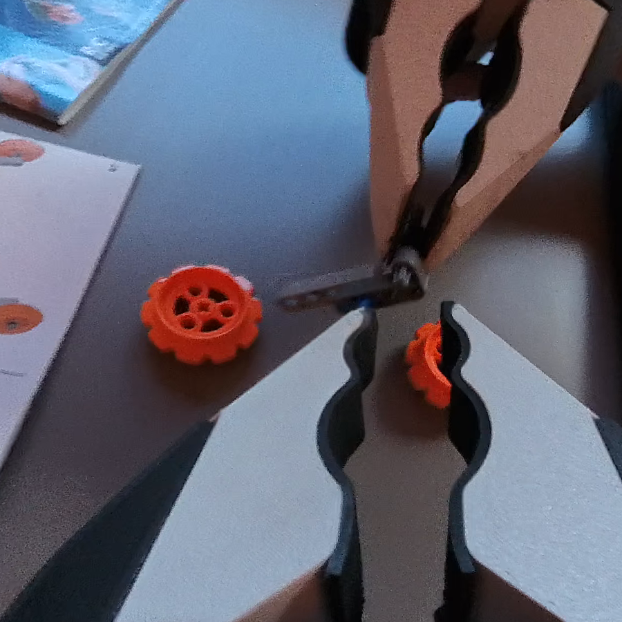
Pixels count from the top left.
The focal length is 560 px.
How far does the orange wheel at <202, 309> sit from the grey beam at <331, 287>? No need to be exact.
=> about 6 cm
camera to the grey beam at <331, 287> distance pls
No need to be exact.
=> about 17 cm
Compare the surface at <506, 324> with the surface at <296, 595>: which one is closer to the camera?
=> the surface at <296, 595>
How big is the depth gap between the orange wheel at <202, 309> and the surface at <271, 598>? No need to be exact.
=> about 15 cm
